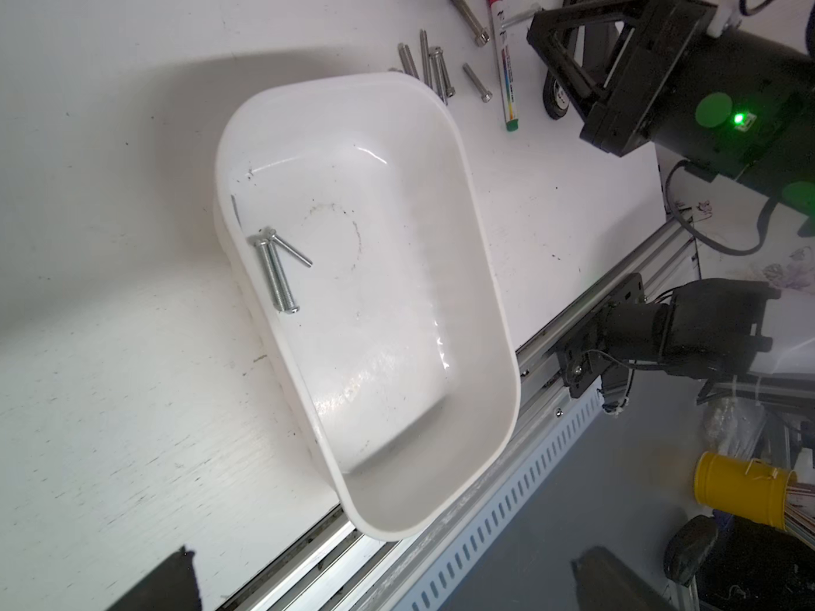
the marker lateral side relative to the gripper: right
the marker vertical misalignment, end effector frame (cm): 14.3 up
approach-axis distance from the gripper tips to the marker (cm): 36.8
